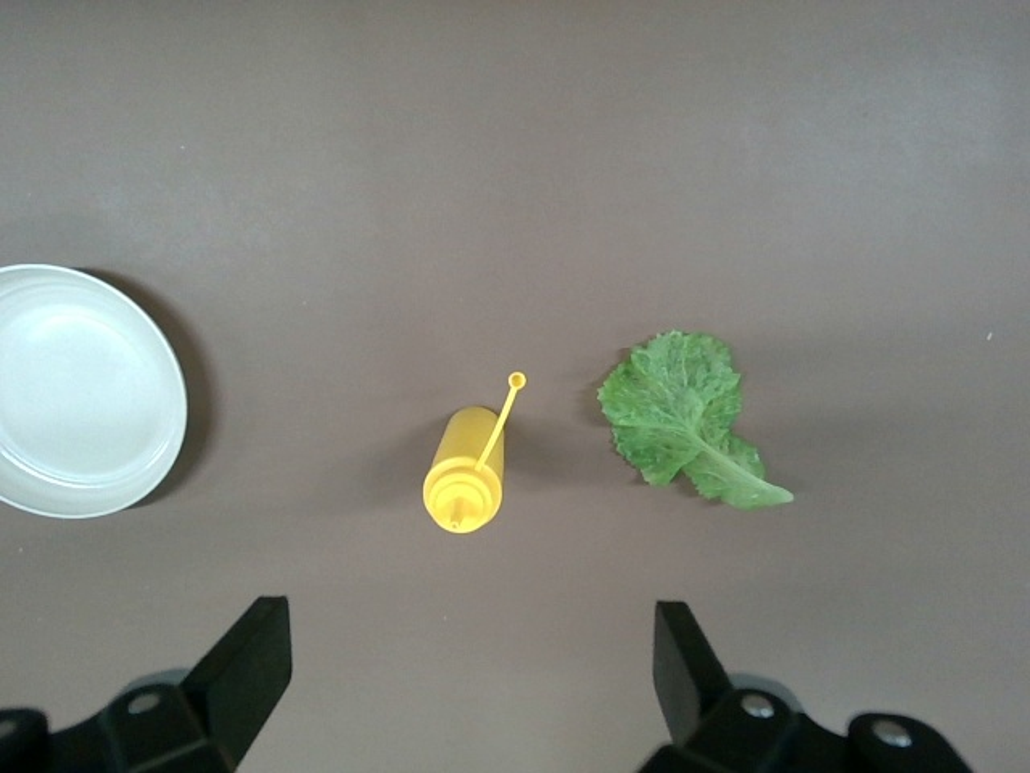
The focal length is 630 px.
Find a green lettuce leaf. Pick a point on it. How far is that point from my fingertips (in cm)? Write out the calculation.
Where the fingertips would meet: pixel (478, 616), depth ~ 16.4 cm
Green lettuce leaf: pixel (684, 411), depth ~ 48.8 cm
Ahead = object depth - fingertip depth = 48.8 - 16.4 = 32.4 cm
Right of the fingertips ~ 14.1 cm
Down from the fingertips ~ -4.2 cm
Straight-line distance = sqrt(ahead**2 + right**2 + down**2) = sqrt(32.4**2 + 14.1**2 + (-4.2)**2) = 35.6 cm
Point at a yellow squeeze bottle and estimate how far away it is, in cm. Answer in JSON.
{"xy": [464, 471], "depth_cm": 36.8}
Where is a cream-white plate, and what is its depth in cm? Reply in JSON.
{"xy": [81, 392], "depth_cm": 49.2}
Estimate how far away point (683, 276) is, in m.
0.489
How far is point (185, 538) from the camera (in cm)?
52.6
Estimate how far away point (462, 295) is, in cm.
48.9
